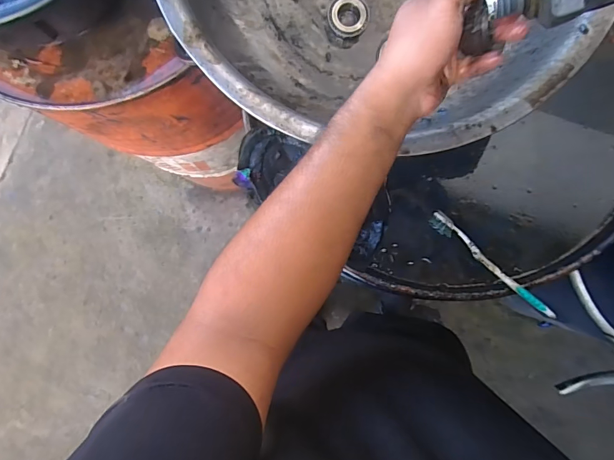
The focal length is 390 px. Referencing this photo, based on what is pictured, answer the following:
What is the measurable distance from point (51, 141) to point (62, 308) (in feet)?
2.21

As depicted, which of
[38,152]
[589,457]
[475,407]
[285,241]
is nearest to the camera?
[285,241]

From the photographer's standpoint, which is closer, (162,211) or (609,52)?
(609,52)

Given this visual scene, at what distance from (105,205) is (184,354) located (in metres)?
1.40

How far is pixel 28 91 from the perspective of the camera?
568 millimetres

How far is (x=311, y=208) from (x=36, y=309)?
1.56m

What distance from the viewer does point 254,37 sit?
52.0 cm

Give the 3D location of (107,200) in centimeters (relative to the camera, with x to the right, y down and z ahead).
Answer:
(-76.7, -11.6, 145.4)

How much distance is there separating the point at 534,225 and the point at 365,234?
22.3 cm

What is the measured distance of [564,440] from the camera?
1.28m

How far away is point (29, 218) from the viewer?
58.07 inches

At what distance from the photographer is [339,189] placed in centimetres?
29.8

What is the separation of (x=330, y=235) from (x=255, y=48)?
13.59 inches

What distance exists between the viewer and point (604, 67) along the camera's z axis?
1.756ft

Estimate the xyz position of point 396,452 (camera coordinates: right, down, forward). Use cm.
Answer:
(5.7, 14.2, 25.3)

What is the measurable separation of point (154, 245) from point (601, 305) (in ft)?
4.36

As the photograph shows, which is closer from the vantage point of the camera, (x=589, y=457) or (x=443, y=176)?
(x=443, y=176)

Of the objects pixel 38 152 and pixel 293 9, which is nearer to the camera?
pixel 293 9

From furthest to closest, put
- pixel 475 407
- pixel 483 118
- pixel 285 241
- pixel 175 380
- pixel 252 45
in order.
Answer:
pixel 252 45 → pixel 483 118 → pixel 475 407 → pixel 285 241 → pixel 175 380

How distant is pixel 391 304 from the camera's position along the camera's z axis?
1306mm

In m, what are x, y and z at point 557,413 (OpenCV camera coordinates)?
(0.807, 0.591, 1.284)

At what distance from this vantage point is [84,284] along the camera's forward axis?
1.44m

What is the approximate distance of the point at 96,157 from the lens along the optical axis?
1.49 m
